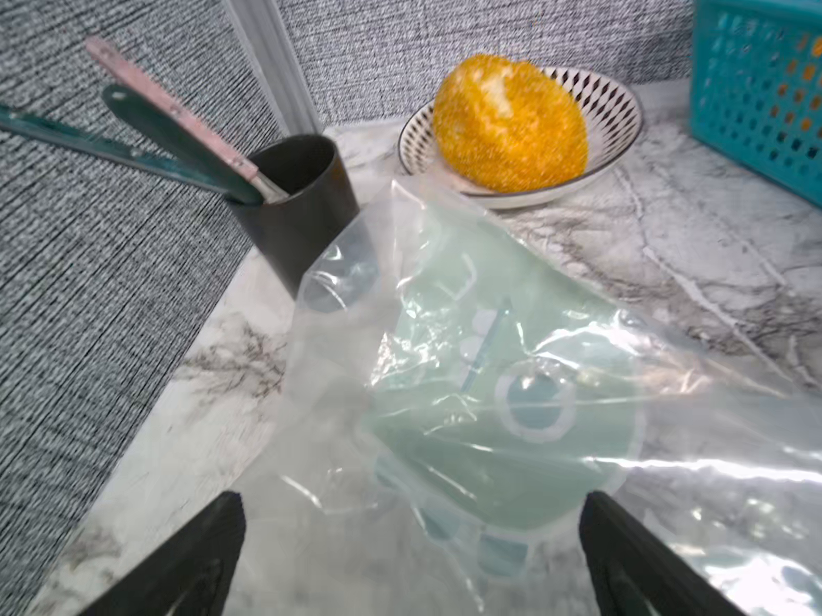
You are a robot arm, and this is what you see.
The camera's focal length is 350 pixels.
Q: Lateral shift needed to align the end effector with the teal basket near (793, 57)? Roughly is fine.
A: Compared with the fingertips, the teal basket sits off to the side by 235mm to the right.
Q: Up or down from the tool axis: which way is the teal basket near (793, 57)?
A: For pointing at the teal basket near (793, 57), the required vertical shift in the gripper's frame is up.
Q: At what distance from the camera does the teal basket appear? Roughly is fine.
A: The depth of the teal basket is 210mm.
